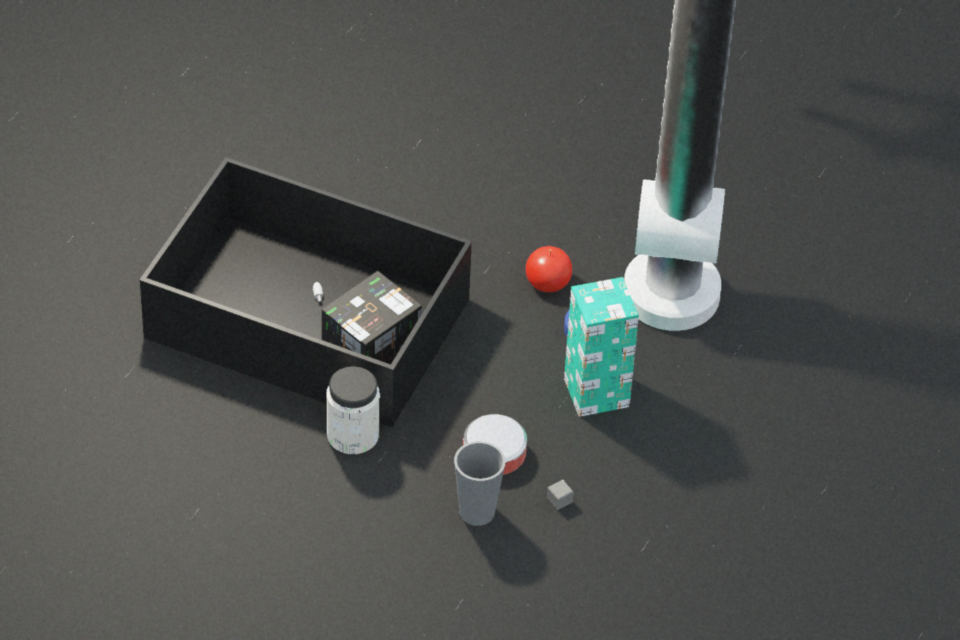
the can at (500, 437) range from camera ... 4.30 m
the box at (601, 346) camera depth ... 4.28 m
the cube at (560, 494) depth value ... 4.25 m
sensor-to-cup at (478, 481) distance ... 4.16 m
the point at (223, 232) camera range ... 4.58 m
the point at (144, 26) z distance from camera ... 4.87 m
